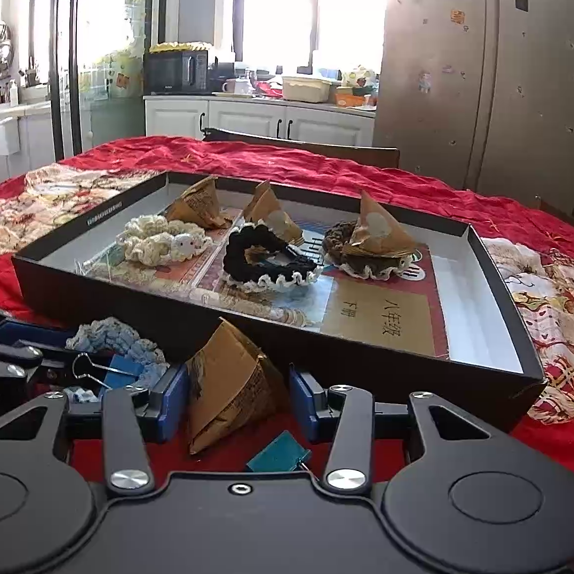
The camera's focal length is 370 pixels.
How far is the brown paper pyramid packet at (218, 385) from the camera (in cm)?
15.7
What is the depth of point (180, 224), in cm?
30.5
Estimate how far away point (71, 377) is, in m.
0.160
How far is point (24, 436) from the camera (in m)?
0.070
